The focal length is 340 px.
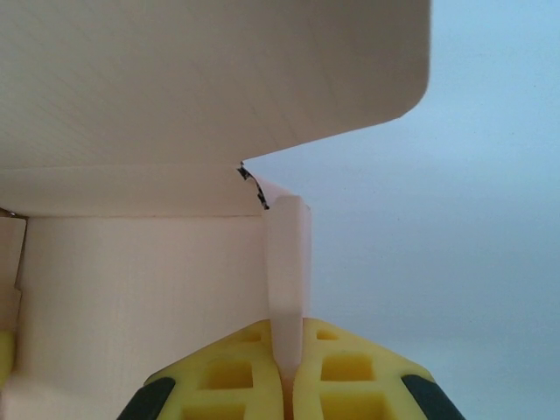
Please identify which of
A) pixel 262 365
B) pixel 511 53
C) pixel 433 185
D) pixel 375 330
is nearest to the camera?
pixel 262 365

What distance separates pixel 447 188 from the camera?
19.8cm

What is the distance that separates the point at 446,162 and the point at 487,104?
5.2 cm

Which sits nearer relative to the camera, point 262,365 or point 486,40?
point 262,365

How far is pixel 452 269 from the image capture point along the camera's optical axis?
180mm

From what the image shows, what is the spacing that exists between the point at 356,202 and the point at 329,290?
2.11 inches

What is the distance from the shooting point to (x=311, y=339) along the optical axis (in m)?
0.079

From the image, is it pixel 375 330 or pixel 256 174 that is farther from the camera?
pixel 256 174

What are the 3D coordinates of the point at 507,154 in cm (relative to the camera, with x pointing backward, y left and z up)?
(-20.2, -13.5, 3.3)

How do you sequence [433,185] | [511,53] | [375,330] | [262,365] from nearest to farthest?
[262,365]
[375,330]
[433,185]
[511,53]

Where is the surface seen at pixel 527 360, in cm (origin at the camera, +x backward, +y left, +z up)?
(-16.1, -11.7, -7.2)

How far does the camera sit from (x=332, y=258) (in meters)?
0.188

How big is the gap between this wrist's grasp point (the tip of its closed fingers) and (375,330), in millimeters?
95

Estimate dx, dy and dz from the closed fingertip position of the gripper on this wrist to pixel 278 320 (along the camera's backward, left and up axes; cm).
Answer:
(2.1, 0.2, 1.2)

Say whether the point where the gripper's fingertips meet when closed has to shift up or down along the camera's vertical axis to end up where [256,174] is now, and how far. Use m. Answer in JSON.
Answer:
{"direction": "up", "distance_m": 0.056}

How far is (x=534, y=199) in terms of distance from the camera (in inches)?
7.49

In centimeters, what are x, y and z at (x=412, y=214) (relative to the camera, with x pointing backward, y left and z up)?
(-19.4, -7.4, -0.3)

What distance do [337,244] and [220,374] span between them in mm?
129

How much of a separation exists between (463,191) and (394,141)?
1.97 inches

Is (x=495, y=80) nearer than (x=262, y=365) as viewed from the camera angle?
No

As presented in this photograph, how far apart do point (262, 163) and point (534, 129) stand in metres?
0.168

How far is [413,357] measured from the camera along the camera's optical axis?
166 mm

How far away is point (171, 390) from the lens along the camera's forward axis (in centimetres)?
6.0

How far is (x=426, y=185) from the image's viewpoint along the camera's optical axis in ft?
0.654

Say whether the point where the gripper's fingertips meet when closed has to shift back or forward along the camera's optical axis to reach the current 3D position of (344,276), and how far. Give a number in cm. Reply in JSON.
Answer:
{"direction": "forward", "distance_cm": 9.0}

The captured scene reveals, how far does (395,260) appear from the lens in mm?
185
